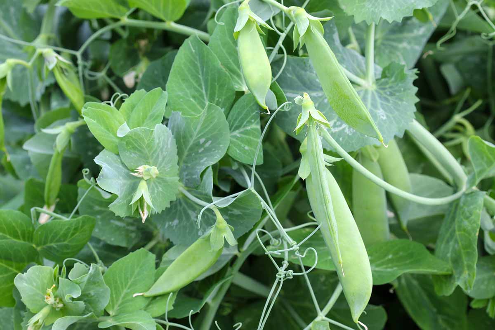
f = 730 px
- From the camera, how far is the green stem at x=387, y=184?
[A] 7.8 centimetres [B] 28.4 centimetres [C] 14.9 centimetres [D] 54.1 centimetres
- B
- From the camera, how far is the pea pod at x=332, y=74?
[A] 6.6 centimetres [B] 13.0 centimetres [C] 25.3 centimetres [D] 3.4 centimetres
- C
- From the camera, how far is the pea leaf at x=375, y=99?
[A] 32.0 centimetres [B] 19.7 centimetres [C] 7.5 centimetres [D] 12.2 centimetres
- A
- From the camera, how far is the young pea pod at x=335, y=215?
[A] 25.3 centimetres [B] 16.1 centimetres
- A
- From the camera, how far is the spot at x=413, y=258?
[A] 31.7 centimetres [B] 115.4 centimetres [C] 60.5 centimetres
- A
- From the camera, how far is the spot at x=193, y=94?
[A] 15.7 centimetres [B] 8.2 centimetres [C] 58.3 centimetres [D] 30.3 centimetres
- D
